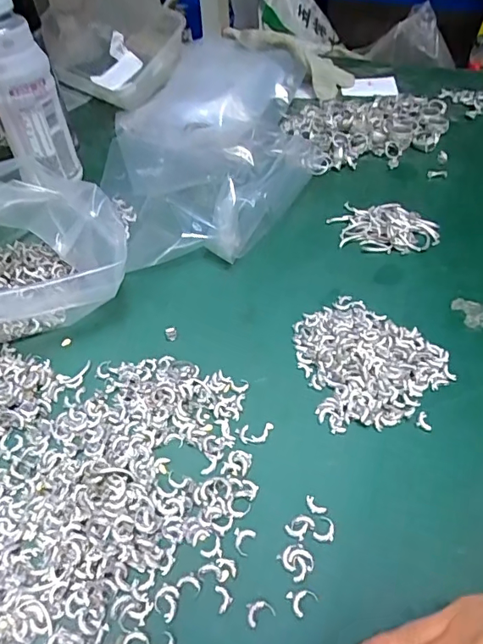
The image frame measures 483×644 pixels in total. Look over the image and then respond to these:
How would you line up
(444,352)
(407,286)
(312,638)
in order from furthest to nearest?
(407,286) > (444,352) > (312,638)

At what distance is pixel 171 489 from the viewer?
0.329 meters

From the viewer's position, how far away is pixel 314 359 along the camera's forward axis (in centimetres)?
38.7

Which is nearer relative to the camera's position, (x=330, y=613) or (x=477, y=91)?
(x=330, y=613)

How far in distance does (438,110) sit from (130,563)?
1.994ft

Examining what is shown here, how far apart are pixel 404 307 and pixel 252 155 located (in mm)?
242

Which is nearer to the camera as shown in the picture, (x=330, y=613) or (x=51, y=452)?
(x=330, y=613)

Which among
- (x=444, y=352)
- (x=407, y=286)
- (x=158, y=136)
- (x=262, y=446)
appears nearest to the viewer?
(x=262, y=446)

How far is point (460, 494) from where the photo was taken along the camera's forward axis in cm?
31.6

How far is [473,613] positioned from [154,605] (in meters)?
0.170

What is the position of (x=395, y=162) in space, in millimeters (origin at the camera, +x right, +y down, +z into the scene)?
(175, -182, 572)

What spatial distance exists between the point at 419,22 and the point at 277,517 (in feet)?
5.235

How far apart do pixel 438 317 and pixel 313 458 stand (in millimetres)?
165

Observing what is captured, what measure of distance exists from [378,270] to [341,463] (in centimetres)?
19.9

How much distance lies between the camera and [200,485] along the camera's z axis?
0.328 m

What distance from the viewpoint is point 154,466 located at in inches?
13.39

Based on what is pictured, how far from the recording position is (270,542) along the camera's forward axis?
0.305m

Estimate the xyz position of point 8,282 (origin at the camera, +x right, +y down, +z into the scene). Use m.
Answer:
(-0.205, -0.035, 0.441)

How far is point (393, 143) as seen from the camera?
1.902 ft

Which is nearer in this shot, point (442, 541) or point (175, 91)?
point (442, 541)

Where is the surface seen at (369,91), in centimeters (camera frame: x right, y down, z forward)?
(17.8, -32.3, 70.2)

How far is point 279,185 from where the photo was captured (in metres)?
0.538

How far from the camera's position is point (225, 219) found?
45.2 cm
